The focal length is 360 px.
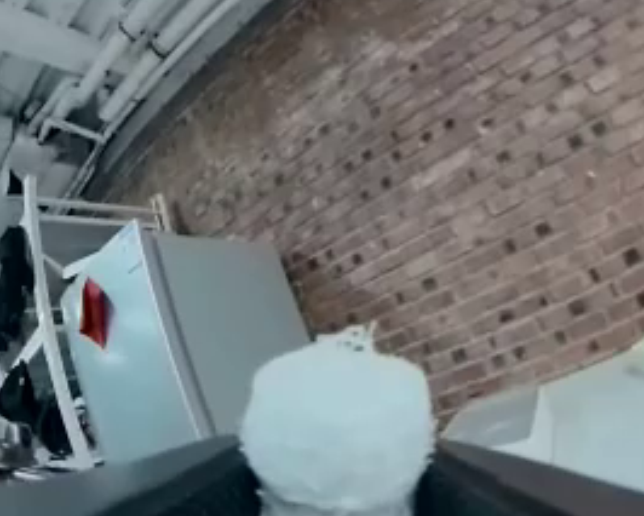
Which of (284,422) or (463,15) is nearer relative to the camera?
(284,422)

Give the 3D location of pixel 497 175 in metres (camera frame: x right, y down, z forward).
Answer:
(0.509, -0.241, 0.978)

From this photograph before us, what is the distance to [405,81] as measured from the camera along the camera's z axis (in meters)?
1.13

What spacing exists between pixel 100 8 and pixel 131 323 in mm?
1669

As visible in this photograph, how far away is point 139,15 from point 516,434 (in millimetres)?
1809

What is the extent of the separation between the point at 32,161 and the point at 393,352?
2.10m

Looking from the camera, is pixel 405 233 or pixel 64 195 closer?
pixel 405 233

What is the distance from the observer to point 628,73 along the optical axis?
776 millimetres

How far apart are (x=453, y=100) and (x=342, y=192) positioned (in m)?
0.47

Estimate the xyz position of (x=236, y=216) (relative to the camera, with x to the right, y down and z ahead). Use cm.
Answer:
(-35.6, -16.9, 148.7)

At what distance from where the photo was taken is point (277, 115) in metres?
1.39

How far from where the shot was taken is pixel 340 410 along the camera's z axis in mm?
78

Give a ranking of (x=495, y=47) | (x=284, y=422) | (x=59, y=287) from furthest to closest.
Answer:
(x=59, y=287) → (x=495, y=47) → (x=284, y=422)

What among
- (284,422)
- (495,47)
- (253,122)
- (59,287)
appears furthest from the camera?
(253,122)

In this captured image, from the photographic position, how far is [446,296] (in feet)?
3.44

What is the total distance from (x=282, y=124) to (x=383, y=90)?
0.43 meters

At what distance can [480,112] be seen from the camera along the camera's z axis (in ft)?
3.29

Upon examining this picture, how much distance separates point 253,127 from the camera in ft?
4.78

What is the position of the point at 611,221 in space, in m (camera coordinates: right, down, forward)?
(0.779, -0.098, 0.817)

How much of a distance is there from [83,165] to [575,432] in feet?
8.07

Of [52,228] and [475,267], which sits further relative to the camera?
[52,228]

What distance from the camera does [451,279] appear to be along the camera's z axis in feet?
3.42

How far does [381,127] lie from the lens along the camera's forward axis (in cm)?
116.8
